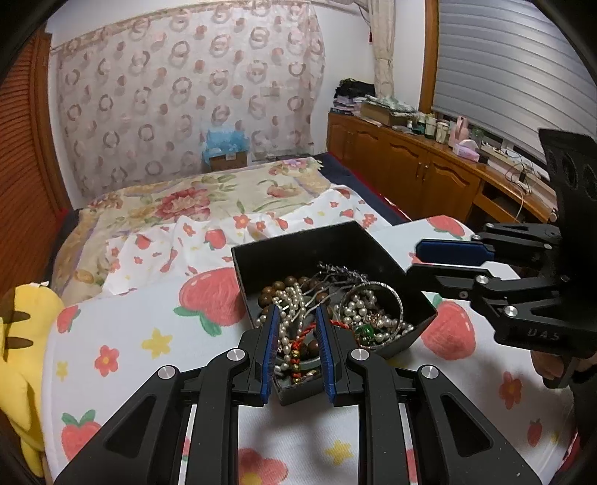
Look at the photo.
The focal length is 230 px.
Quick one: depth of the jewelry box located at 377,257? Depth: 20.7 cm.
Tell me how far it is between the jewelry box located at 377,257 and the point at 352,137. Roughly 186.5 cm.
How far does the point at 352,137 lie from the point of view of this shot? About 174.0 cm.
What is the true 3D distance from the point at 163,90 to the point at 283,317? It's about 193.2 cm.
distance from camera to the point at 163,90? 119.0 cm from the camera.
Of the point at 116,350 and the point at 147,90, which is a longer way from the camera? The point at 147,90 is deeper.
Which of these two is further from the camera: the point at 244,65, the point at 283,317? The more distant is the point at 244,65.
